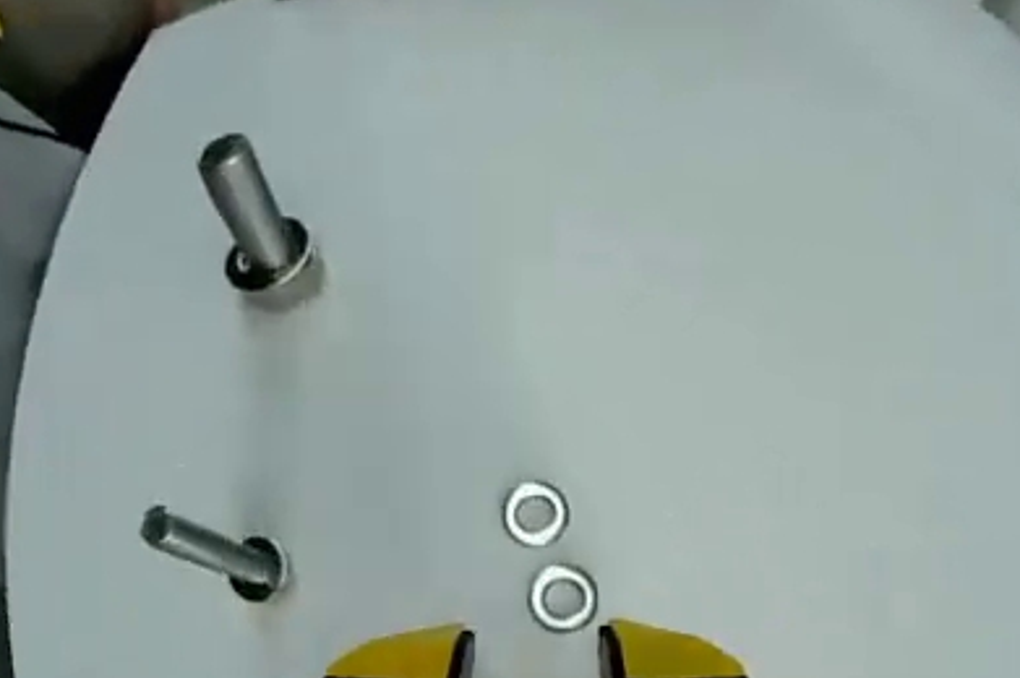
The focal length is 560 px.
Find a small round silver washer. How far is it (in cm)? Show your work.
Position in the image: (551, 577)
Opposite edges: (530, 599), (596, 599)
Apparent size = 596 - 530 = 66 px
Actual size ~ 1.9 cm
Distance = focal length * actual size / apparent size = 560 * 1.9 / 66 = 16.1 cm
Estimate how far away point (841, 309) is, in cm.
19.3
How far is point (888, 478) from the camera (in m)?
0.159
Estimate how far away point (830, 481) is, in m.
0.160
